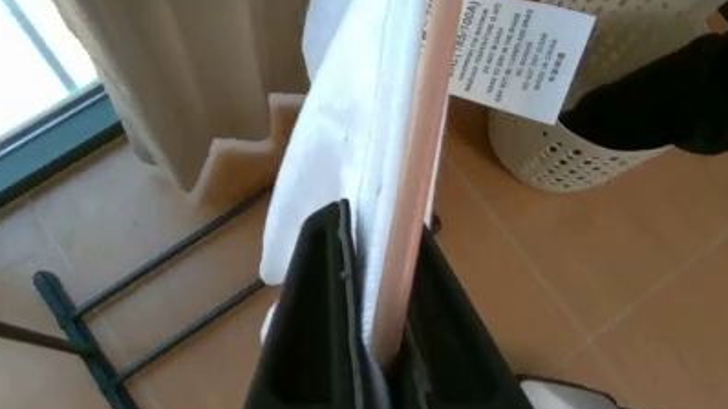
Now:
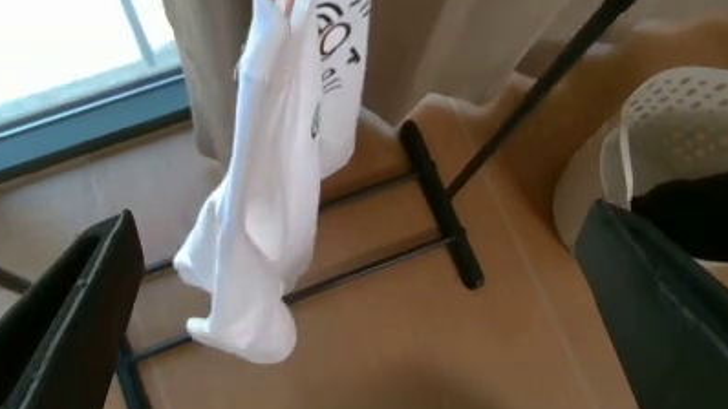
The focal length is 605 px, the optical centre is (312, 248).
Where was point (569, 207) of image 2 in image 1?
[506, 142]
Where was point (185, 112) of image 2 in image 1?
[116, 126]
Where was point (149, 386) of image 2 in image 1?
[140, 401]
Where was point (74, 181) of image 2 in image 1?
[20, 221]
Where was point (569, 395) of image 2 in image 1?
[546, 312]
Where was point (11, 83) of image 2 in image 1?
out of view
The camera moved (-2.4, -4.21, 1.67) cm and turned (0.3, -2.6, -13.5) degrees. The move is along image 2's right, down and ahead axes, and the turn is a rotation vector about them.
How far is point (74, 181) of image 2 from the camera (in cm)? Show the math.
In image 1: (20, 221)
Lens distortion: small
With the camera's turn undone = (20, 221) rotated by (-0.3, 2.6, 13.5) degrees = (67, 162)
Shift in y = 162 - 181 = -19 px
Pixels from centre = 162 - 248 = -86 px
Depth = (focal length * move down - pixels from centre * move ahead) / shift = (605 * (-4.21) - (-86) * 1.67) / (-19) = (-2547.05 - (-143.62)) / (-19) = -2403.43 / (-19) = 126.5 cm
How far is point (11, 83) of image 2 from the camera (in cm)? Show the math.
In image 1: out of view, so can't triangulate
Estimated depth ~ 115.5 cm
